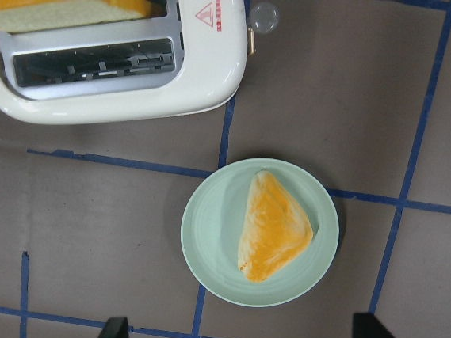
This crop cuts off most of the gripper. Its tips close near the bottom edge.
- Estimate the straight-line distance from the gripper tips to the toaster at column 114, row 79. (in cm)
= 22.2
- Q: lateral offset of the knob at column 263, row 17 from the end effector's fingertips. (in cm) Use signs: + is right.
= 3.0
- What's the depth of the knob at column 263, row 17 in this frame, in cm?
= 30.0
